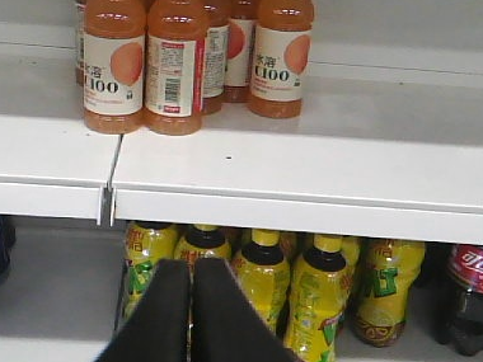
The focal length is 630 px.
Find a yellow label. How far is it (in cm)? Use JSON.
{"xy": [319, 295], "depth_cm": 69.6}
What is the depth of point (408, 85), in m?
0.865
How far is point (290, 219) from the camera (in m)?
0.576
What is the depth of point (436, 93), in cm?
84.5
